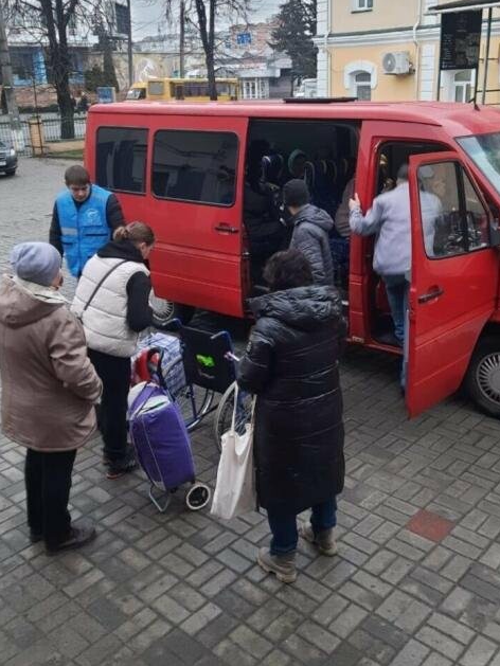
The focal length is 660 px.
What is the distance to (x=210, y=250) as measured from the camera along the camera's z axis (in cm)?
644

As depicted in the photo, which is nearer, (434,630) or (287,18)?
(434,630)

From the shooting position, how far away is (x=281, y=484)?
11.1 ft

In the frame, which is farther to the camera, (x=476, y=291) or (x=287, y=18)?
(x=287, y=18)

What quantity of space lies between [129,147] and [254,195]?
1516 mm

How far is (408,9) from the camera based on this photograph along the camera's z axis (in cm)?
1856

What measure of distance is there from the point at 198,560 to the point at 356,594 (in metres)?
0.92

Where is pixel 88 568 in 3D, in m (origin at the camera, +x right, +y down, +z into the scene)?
(-0.91, 1.33, 3.90)

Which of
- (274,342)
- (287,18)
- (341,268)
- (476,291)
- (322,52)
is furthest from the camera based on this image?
(287,18)

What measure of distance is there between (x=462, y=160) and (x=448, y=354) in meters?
1.46

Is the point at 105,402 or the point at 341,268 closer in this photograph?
the point at 105,402

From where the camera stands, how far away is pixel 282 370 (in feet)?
10.5

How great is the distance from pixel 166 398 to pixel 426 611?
1909 mm

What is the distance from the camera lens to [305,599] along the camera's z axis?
3.60m

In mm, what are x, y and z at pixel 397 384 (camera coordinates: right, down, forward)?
(1336, 465, 5968)

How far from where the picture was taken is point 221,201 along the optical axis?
246 inches

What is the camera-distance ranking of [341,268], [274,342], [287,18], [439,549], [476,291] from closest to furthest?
[274,342], [439,549], [476,291], [341,268], [287,18]

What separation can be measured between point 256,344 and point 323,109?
3.07 metres

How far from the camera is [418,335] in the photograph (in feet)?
14.5

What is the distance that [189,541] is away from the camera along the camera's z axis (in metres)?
4.08

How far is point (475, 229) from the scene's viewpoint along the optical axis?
4886 mm

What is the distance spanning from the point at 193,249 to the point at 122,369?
248 centimetres

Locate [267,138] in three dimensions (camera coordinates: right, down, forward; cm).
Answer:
(18, -206, 686)
